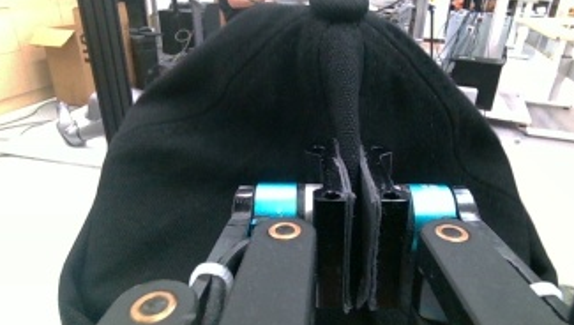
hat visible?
Yes.
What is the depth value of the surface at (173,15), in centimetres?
362
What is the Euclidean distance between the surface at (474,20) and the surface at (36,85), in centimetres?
337
